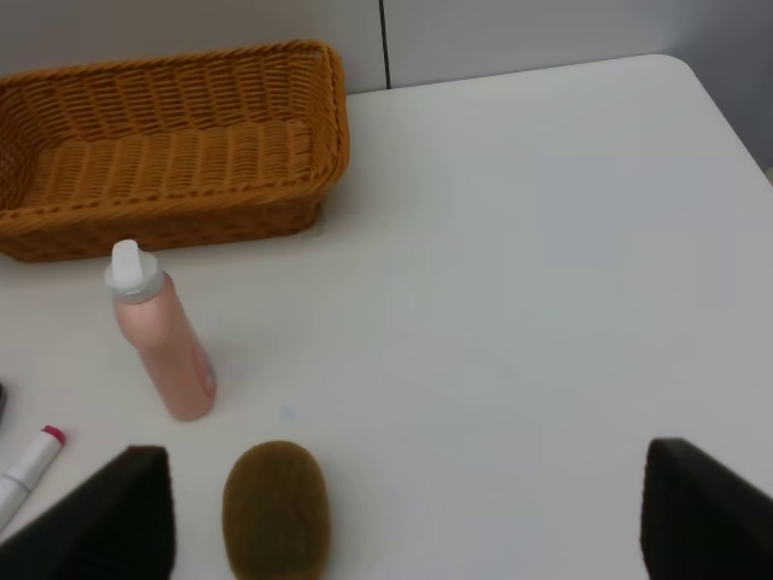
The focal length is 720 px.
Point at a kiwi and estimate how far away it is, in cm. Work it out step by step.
Pixel: (275, 508)
Edge pixels: (222, 509), (329, 509)
Apparent span = 329 − 222 = 107 px
Real span ≈ 5.3 cm
Depth = focal length × real span / apparent span = 720 × 5.3 / 107 = 35.7 cm
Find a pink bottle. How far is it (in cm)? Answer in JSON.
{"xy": [163, 344], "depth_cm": 38.8}
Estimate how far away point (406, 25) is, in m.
0.62
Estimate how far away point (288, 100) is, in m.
0.63
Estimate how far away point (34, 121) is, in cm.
62.0
